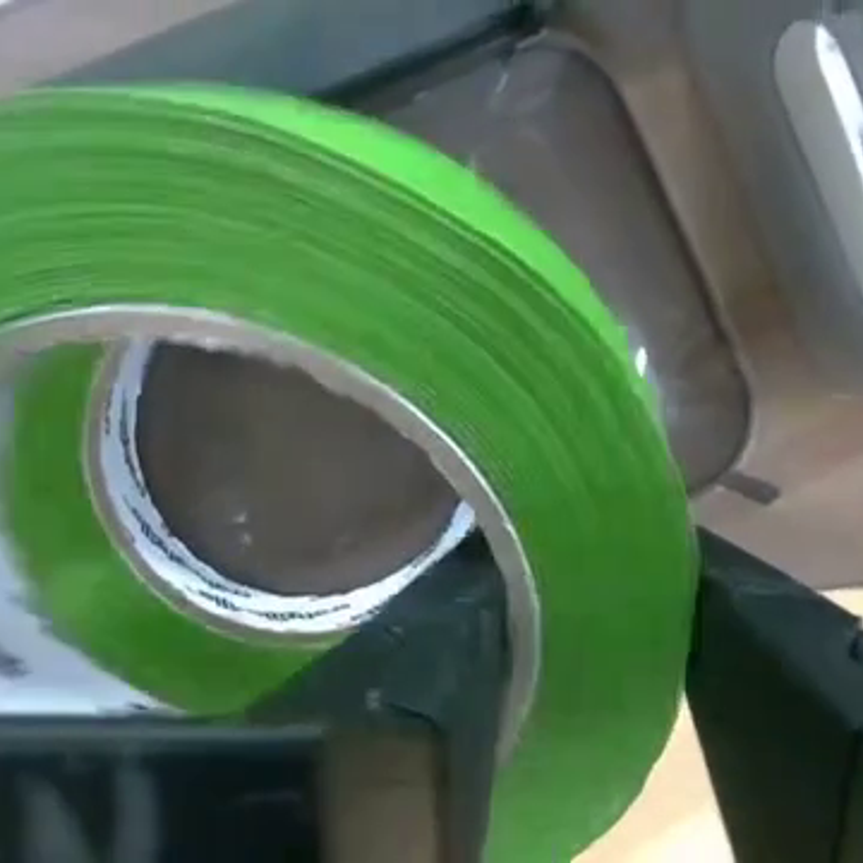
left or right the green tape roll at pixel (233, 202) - left
